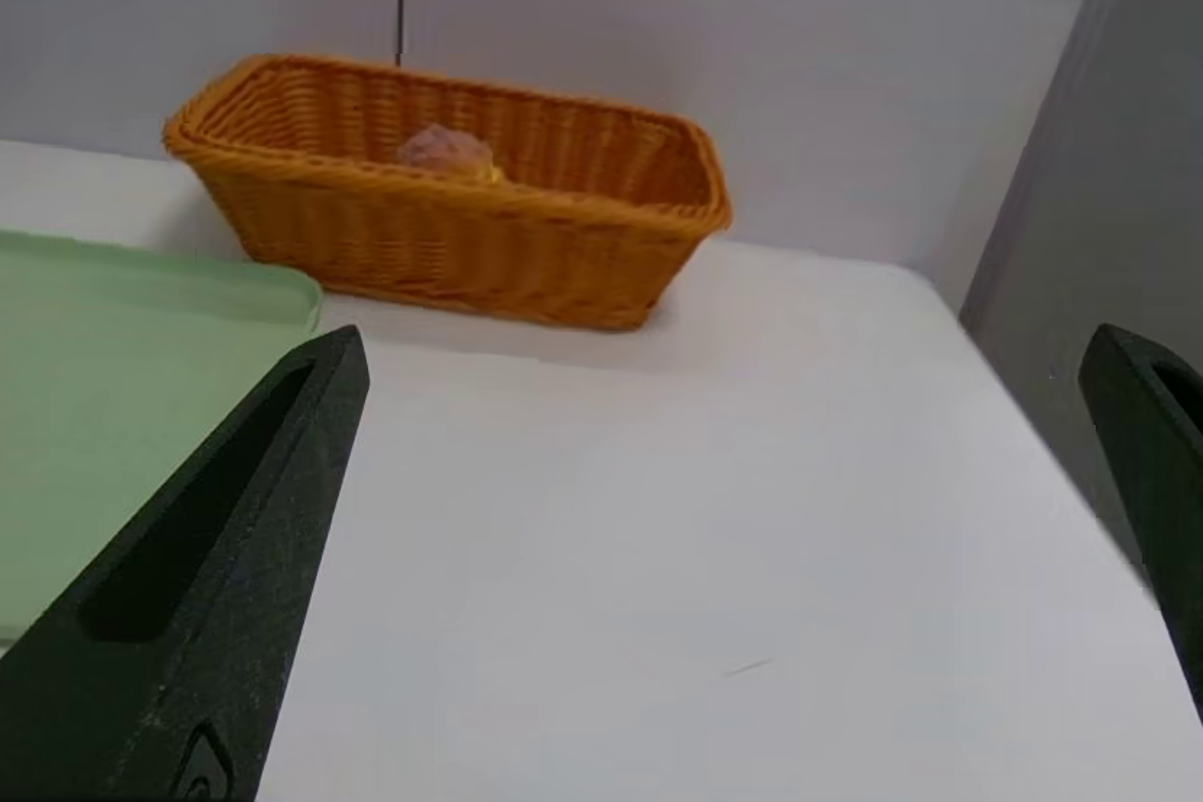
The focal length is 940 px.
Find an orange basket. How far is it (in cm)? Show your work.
Pixel: (557, 247)
Endpoints: (166, 146), (706, 236)
Size in the image = √((706 - 166)² + (236 - 146)²) = 547 px
Actual size ≈ 26.7 cm
Distance = focal length · actual size / size in the image = 940 · 26.7 / 547 = 45.9 cm
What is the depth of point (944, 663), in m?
0.369
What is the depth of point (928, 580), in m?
0.410
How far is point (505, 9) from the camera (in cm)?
60.1
